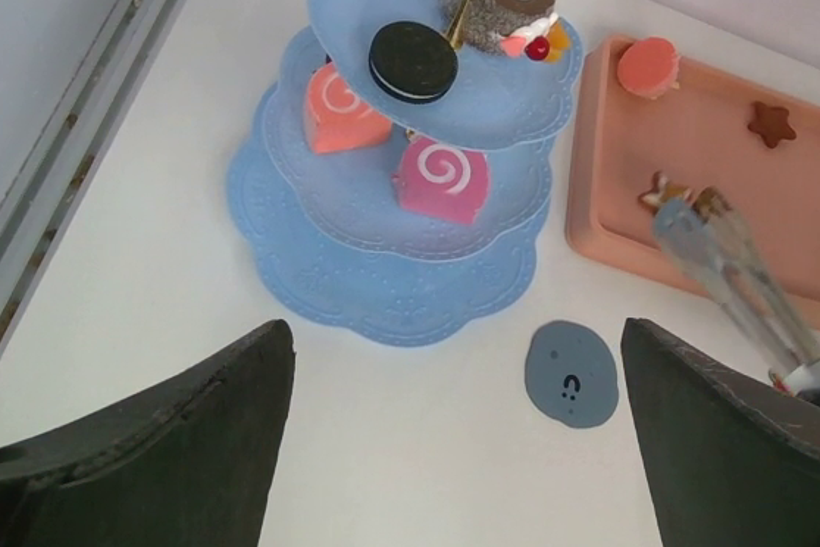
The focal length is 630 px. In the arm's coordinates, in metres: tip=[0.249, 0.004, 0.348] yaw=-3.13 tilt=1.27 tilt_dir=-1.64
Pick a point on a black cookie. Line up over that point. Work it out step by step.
Black cookie: pixel (412, 50)
Going straight down, the gripper lands at: (341, 450)
Offset right in the picture: about 0.007 m
Offset up in the picture: about 0.181 m
Picture right, in the arm's axes = (cos(yaw), sin(yaw)) = (cos(-3.13), sin(-3.13)) = (-1.000, -0.012)
Picture up, in the arm's axes = (-sin(yaw), cos(yaw)) = (0.012, -1.000)
Move = offset right * picture right + offset up * picture up = 0.007 * (-1.000, -0.012) + 0.181 * (0.012, -1.000) = (-0.005, -0.181) m
Target = tip + move = (0.249, 0.004) + (-0.005, -0.181) = (0.244, -0.177) m
Length of the move = sqrt((-0.005)^2 + (-0.181)^2) = 0.181 m
Lined up before the move (within 0.02 m)? 0.181 >= 0.02, so no
